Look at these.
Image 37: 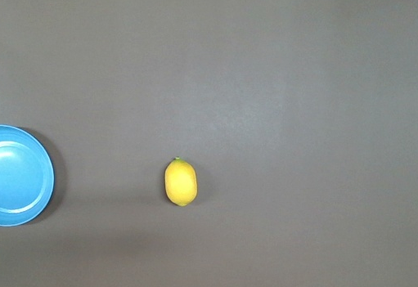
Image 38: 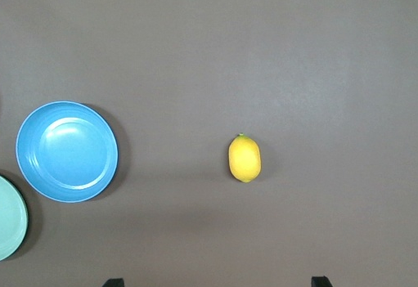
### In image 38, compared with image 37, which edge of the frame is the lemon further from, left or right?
Left.

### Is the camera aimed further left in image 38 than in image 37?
Yes.

